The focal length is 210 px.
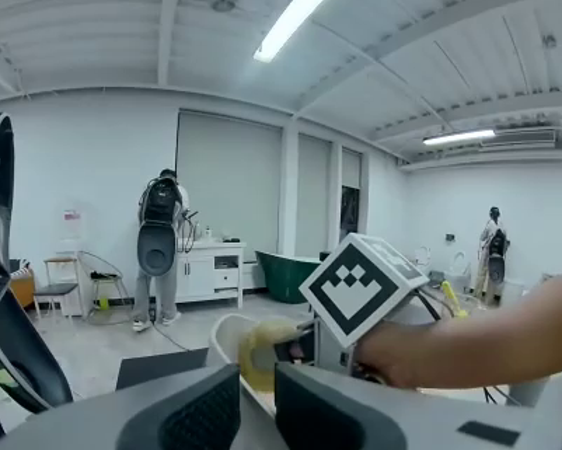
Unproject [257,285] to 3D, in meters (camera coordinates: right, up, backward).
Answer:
(-0.331, -0.852, -2.897)

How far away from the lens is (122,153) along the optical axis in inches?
81.48

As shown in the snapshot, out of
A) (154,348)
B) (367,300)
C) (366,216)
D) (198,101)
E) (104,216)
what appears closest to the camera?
(367,300)

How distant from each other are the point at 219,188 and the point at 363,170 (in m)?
2.865

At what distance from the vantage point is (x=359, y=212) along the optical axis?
13.814ft

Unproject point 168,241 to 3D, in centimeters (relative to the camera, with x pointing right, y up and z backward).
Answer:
(-92.4, -11.9, -160.3)

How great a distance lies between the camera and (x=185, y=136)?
8.373 feet

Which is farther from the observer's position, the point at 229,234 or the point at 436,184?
the point at 436,184

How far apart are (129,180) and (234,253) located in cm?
150.9

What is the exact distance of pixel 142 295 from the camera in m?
1.571

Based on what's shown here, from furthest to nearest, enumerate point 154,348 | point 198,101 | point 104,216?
point 198,101 > point 104,216 > point 154,348

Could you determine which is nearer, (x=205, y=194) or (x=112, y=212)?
(x=112, y=212)

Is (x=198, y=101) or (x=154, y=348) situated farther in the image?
(x=198, y=101)

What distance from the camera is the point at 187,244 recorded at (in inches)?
79.77

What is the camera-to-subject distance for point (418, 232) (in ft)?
14.607

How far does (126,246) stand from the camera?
206.1 cm

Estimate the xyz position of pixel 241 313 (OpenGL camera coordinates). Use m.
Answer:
(-0.425, -0.971, -2.163)

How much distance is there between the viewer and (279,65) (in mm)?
2232

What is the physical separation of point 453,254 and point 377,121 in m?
2.964

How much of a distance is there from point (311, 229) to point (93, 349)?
3.295 meters

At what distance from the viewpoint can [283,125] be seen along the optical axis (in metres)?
3.162

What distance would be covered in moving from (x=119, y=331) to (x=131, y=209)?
1363mm

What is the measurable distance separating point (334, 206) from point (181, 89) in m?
2.851
